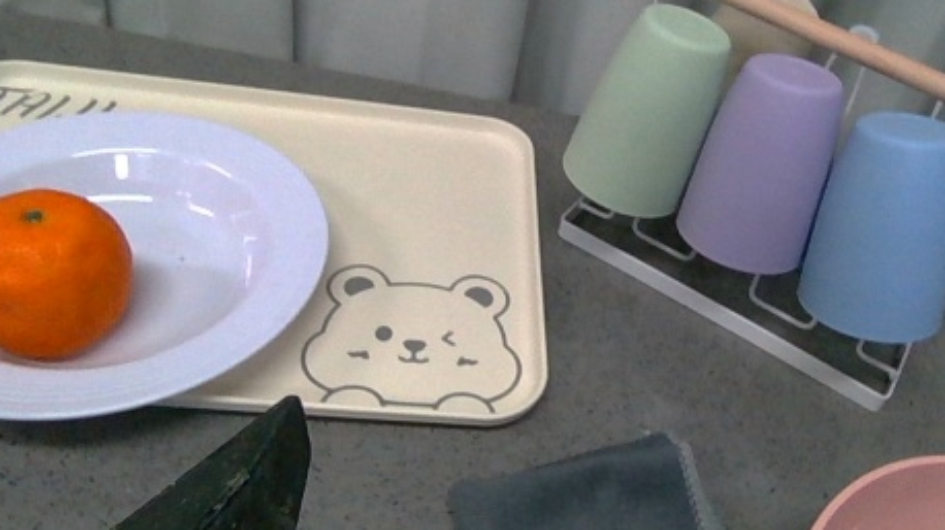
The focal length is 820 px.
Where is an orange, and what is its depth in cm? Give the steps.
Pixel: (38, 269)
Opposite edges: (39, 190), (39, 359)
Span in the image = 359 - 190 = 169 px
Actual span ≈ 7.8 cm
Depth = focal length × actual span / span in the image = 820 × 7.8 / 169 = 37.8 cm
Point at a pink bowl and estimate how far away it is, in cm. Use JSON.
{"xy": [900, 500], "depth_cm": 33.6}
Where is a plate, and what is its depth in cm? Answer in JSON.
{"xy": [221, 217], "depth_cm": 47.8}
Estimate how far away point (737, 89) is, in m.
0.44
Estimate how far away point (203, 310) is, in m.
0.43
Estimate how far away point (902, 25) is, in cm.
62.4
